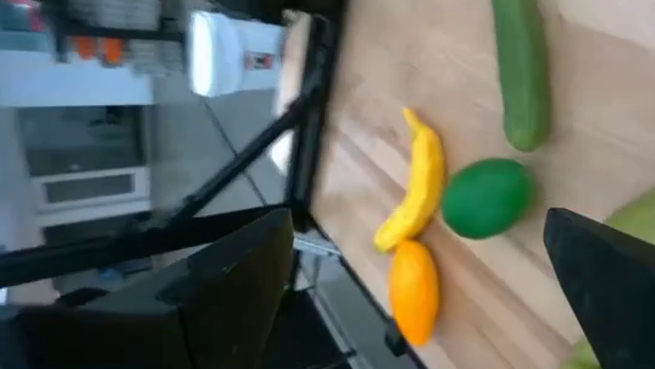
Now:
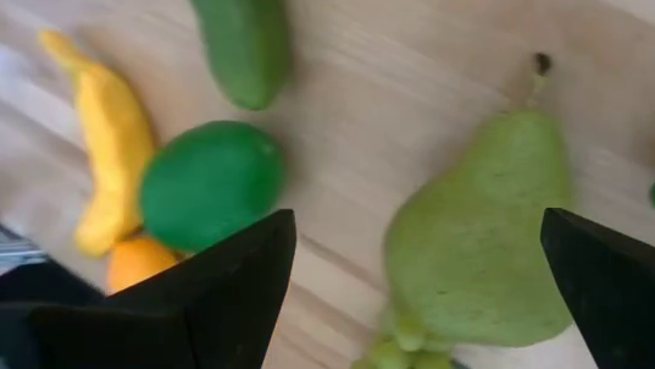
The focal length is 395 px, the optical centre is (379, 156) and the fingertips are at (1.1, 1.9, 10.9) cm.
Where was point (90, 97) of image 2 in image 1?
[423, 143]
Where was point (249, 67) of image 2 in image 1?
[527, 125]
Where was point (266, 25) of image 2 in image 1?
[543, 101]
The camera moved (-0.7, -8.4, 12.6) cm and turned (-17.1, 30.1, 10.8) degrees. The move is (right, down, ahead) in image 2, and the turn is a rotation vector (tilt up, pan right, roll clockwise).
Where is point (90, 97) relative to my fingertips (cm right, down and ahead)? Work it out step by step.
In image 1: (423, 143)
Lens distortion: small
Corrected for the turn = (423, 143) rotated by (17.1, -30.1, -10.8) degrees = (184, 23)
Parallax in x = 184 - 90 = 94 px
Pixels from centre = 184 - 379 = -195 px
Depth = (focal length × move right - pixels from centre × move ahead) / parallax = (395 × (-0.7) - (-195) × 12.6) / 94 = (-276.5 - (-2457)) / 94 = 2180.5 / 94 = 23.2 cm
Right of the camera ≈ -17.2 cm
Down from the camera ≈ -3.5 cm
Offset = (right, down, depth) - fingertips = (-17.2, -3.5, 23.2) - (1.1, 1.9, 10.9) = (-18.3, -5.4, 12.3) cm
Between the fingers? no
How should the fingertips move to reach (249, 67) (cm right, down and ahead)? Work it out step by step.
In image 1: (527, 125)
Lens distortion: small
Corrected for the turn = (527, 125) rotated by (17.1, -30.1, -10.8) degrees = (295, -6)
Parallax in y = -6 - 67 = -73 px
Pixels from centre = -6 - 156 = -162 px
Depth = (focal length × move down - pixels from centre × move ahead) / parallax = (395 × (-8.4) - (-162) × 12.6) / (-73) = (-3318 - (-2041.2)) / (-73) = -1276.8 / (-73) = 17.5 cm
Right of the camera = (x - centre x) × depth / focal length = (249 - 379) × 17.5 / 395 = -5.8 cm
Down from the camera = (y - centre y) × depth / focal length = (67 - 156) × 17.5 / 395 = -3.9 cm
Offset = (right, down, depth) - fingertips = (-5.8, -3.9, 17.5) - (1.1, 1.9, 10.9) = (-6.9, -5.8, 6.6) cm
Between the fingers? no
